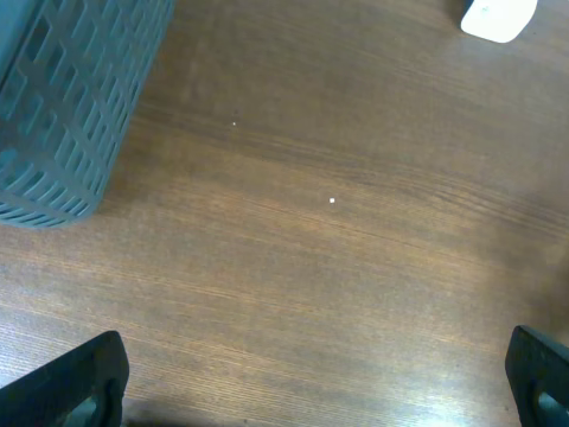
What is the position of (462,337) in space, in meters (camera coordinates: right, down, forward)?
(0.218, 0.151, 0.449)

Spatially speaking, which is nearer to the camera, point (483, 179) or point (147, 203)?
point (147, 203)

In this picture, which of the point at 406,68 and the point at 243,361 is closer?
the point at 243,361

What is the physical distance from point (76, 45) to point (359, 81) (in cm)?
34.4

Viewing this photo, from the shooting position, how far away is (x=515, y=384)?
0.088m

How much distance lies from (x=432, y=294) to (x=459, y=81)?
31.0 cm

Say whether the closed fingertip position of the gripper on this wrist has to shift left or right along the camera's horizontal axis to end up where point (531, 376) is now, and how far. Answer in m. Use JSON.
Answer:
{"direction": "right", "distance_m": 0.047}

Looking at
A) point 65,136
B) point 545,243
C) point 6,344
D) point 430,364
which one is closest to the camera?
point 65,136

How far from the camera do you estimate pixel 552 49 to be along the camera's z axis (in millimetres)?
570

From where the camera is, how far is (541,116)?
538 mm

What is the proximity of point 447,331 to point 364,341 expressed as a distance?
4.16 inches

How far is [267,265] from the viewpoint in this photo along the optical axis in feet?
1.456

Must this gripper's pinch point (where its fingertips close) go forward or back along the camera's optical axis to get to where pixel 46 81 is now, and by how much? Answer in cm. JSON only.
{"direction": "forward", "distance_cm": 16.6}

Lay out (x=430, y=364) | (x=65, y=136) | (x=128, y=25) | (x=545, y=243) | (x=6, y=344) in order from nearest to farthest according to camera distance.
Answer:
(x=65, y=136) → (x=128, y=25) → (x=6, y=344) → (x=430, y=364) → (x=545, y=243)

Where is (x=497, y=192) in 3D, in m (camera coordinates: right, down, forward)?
(0.291, -0.028, 0.500)

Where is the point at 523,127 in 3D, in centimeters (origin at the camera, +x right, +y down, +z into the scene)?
(34.9, -12.6, 52.9)

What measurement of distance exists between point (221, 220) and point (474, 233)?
323 mm

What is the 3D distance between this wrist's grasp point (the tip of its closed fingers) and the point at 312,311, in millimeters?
352

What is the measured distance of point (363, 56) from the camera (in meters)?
0.524

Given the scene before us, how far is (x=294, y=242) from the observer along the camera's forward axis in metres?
0.453

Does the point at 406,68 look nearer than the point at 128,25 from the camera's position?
No

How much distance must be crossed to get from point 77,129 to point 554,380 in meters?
0.353

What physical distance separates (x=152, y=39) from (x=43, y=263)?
0.271 meters

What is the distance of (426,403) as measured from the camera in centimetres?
42.7

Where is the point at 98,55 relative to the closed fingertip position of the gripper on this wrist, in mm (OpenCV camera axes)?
(-158, -162, 231)

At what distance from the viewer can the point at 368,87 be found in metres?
0.514

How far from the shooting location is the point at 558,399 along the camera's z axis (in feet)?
0.237
